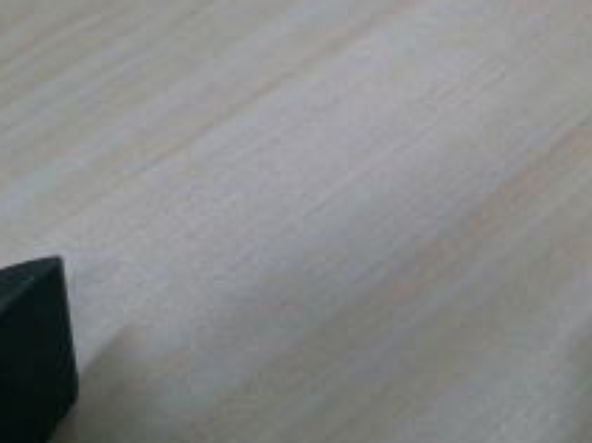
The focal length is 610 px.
how about the surface at (413, 130), is it farther than 150 millimetres from the camera
Return JSON. -> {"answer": false}
Compute the depth of the surface at (1, 99) in camera coordinates. I need it in millimeters. No need to be exact. Return JSON. -> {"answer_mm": 128}
What is the Euclidean distance between the surface at (534, 433) and the surface at (371, 321)? I need it in millimeters. No need to be exact. Return JSON. -> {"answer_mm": 31}
What is the distance between the camera and the surface at (346, 438)? I need it in millimeters. No need to be exact. Return JSON. -> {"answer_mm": 95}
From the surface at (1, 99), how far is the surface at (413, 130)? I need it in millimeters. No need to be exact. Return JSON. -> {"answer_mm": 85}
